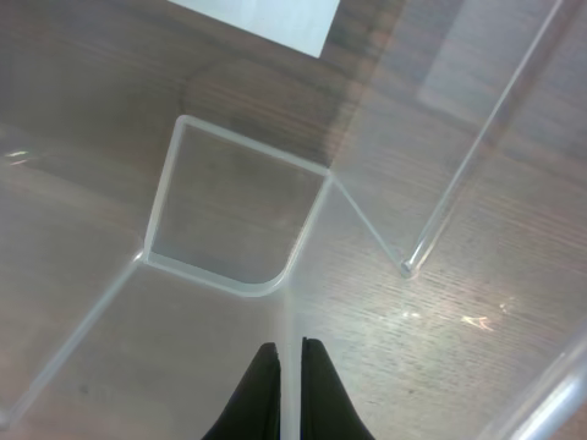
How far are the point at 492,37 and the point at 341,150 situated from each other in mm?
75

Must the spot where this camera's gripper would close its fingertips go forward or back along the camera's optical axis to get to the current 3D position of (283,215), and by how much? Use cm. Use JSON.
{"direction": "forward", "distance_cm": 9.6}

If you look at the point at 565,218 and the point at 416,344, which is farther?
the point at 416,344

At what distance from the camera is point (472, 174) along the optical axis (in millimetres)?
183

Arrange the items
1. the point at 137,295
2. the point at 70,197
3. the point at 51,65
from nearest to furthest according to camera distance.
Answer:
the point at 51,65 → the point at 70,197 → the point at 137,295

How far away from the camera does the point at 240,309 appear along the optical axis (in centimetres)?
21.2

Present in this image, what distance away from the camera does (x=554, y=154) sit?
180mm

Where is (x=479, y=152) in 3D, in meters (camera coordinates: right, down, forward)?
(0.083, -0.030, 0.180)

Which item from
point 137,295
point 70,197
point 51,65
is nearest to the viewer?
point 51,65

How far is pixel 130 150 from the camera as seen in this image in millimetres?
177

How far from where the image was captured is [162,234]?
19.4cm

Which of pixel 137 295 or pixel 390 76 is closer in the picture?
pixel 390 76

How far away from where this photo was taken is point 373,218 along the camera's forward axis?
19.2 cm

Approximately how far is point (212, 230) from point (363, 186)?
7.6 cm

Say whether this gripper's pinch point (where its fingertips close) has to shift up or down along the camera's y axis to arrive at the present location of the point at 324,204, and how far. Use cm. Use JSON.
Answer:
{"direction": "up", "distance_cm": 4.2}

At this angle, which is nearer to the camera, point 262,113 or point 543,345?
point 262,113

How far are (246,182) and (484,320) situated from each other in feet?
0.48

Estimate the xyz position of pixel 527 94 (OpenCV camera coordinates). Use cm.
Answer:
(9.9, -5.3, 17.0)

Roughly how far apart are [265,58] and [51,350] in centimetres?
20.1

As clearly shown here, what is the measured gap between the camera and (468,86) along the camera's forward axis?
168 mm

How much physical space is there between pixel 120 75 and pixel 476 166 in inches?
6.34

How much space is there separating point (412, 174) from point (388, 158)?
1.4 centimetres

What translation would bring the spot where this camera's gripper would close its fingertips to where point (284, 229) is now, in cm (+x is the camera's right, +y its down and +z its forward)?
(-0.1, -3.0, 9.8)

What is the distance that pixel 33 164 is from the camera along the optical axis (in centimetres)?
17.9

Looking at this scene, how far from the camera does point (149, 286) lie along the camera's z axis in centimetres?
20.7

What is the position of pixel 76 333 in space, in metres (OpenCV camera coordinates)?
(-0.122, 0.064, 0.218)

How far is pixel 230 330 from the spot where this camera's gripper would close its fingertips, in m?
0.13
